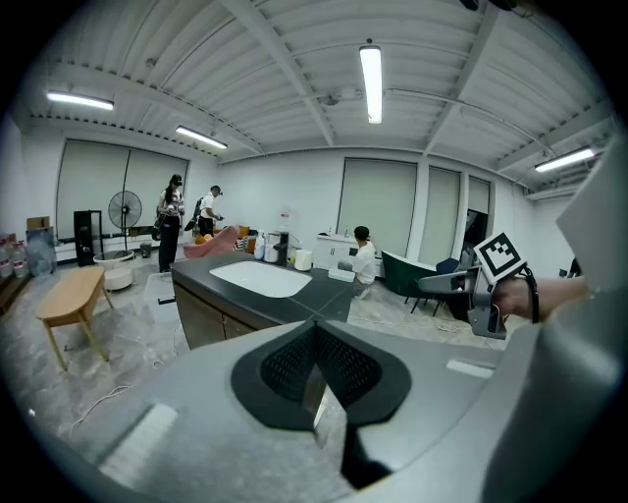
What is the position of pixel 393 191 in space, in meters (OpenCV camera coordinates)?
(1.699, -1.265, 2.781)

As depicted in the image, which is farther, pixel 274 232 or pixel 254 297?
pixel 274 232

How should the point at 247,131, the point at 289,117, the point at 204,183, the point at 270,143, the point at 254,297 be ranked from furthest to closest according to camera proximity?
the point at 204,183
the point at 270,143
the point at 247,131
the point at 289,117
the point at 254,297

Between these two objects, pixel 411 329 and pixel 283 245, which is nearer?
pixel 283 245

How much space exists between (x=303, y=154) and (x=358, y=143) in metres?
1.320

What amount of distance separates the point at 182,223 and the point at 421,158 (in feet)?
20.627

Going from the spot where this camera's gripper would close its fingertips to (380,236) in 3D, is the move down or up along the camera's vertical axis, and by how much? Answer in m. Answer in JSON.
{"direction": "up", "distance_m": 0.362}

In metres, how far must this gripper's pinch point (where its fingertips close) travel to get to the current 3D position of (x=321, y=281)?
0.517

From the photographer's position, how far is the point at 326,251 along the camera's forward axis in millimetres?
2744

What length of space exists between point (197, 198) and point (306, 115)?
3.866m

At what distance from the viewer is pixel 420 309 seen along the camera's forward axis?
1.801 meters

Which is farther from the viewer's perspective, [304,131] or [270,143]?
[270,143]

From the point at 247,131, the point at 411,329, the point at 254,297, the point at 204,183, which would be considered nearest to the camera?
the point at 254,297

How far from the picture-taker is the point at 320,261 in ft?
9.214

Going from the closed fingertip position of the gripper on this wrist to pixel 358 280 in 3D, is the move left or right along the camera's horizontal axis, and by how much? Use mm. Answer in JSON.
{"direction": "right", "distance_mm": 604}

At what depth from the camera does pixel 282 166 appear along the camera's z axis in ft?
11.097

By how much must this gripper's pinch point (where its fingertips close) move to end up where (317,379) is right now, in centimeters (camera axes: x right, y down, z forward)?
(0.2, 29.9, 21.7)

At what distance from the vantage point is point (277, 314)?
14.10 inches

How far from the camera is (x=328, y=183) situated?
312.1 centimetres

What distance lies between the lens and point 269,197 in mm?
3582

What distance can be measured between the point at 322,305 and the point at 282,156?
3.970 meters

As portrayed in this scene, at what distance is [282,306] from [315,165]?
11.400ft

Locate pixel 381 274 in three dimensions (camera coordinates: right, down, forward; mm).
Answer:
(1414, 502, 2915)

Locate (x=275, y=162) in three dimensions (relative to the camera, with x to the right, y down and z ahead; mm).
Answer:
(-996, -2283, 3428)

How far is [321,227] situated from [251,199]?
2123mm

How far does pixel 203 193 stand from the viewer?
3.806 metres

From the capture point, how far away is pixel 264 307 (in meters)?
0.381
